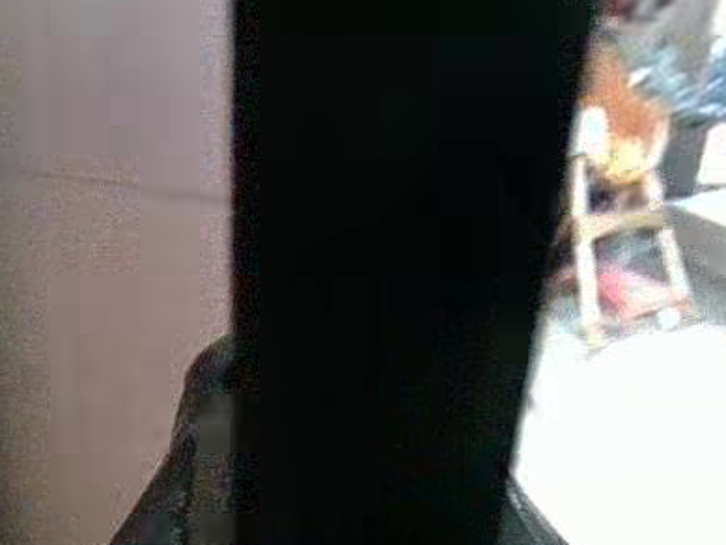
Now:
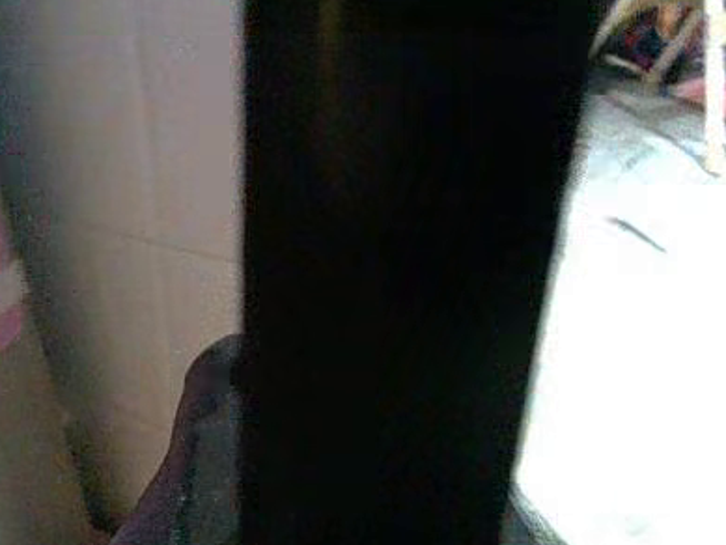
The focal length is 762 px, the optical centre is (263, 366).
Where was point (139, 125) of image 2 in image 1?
[54, 313]
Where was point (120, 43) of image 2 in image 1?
[41, 247]
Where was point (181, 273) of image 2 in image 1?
[89, 439]
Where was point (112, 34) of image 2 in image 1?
[35, 239]
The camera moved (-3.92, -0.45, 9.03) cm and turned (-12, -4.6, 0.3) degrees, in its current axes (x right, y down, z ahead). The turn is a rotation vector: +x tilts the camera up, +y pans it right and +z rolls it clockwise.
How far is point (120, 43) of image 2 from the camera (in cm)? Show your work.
In image 1: (41, 247)
Lens distortion: small
Without the rotation = (41, 247) rotated by (12, 4.6, -0.3) degrees = (95, 81)
Disparity in y = 81 - 43 = 38 px
Pixels from centre = 81 - 366 = -285 px
Depth = (focal length * move down - pixels from centre * move ahead) / disparity = (762 * (-0.45) - (-285) * 9.03) / 38 = (-342.9 - (-2573.55)) / 38 = 2230.65 / 38 = 58.7 cm
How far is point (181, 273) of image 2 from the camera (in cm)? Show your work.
In image 1: (89, 439)
Lens distortion: small
Without the rotation = (89, 439) rotated by (12, 4.6, -0.3) degrees = (152, 280)
Disparity in x = 152 - 181 = -29 px
Pixels from centre = 152 - 263 = -111 px
Depth = (focal length * move right - pixels from centre * move ahead) / disparity = (762 * (-3.92) - (-111) * 9.03) / (-29) = (-2987.04 - (-1002.33)) / (-29) = -1984.71 / (-29) = 68.4 cm
